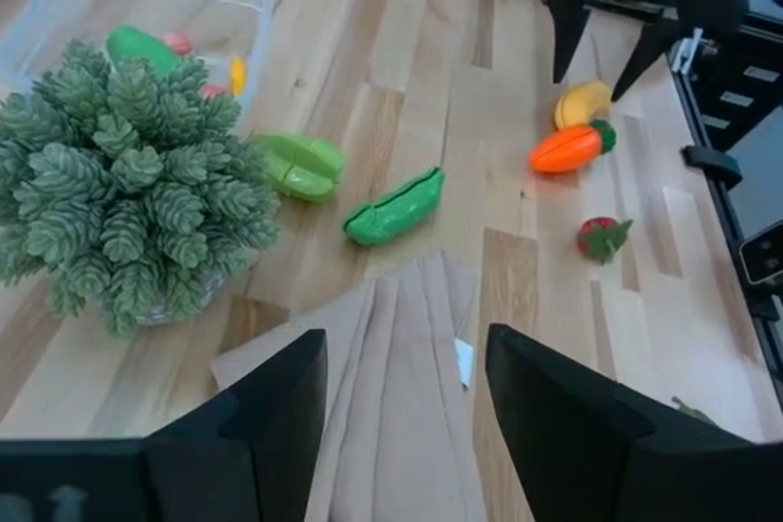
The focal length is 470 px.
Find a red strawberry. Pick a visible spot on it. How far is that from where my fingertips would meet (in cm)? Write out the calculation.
Where the fingertips would meet: at (405, 348), depth ≈ 11.0 cm
Red strawberry: at (603, 232), depth ≈ 37.0 cm
Forward = object depth - fingertip depth = 37.0 - 11.0 = 26.0 cm
Right of the fingertips ≈ 18.1 cm
Down from the fingertips ≈ -4.5 cm
Total distance = sqrt(forward^2 + right^2 + down^2) = sqrt(26.0^2 + 18.1^2 + (-4.5)^2) = 32.0 cm
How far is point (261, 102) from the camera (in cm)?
42.5
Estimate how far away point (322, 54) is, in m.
0.478
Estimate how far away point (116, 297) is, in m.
0.209
